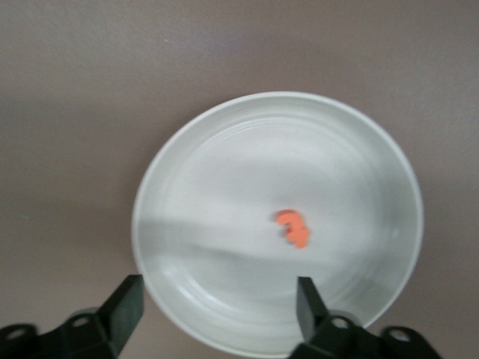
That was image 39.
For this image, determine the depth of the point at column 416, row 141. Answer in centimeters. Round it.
About 21 cm.

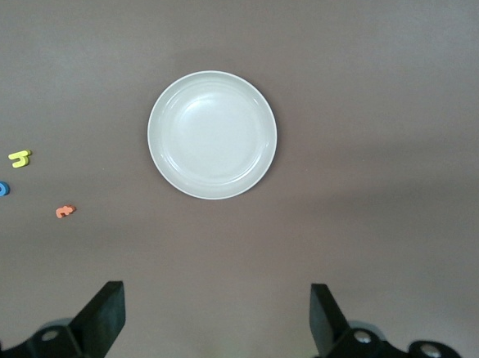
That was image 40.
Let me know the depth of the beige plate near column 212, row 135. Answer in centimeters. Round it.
About 50 cm.

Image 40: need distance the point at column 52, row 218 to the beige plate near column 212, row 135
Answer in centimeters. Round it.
About 32 cm.

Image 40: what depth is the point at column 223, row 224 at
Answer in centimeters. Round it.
About 55 cm.

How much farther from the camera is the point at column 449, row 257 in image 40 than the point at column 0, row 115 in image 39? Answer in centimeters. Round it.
34 cm.

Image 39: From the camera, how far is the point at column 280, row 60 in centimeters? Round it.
About 19 cm.

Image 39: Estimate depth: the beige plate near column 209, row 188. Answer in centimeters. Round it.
About 21 cm.

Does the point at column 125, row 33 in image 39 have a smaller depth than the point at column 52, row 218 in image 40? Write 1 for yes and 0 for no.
1

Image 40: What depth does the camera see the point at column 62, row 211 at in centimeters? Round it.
About 54 cm.

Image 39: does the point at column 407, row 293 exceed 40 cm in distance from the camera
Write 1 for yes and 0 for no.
0

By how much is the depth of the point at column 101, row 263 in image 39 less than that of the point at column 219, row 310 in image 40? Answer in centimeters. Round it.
36 cm.

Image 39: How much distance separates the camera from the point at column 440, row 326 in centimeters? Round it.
About 24 cm.

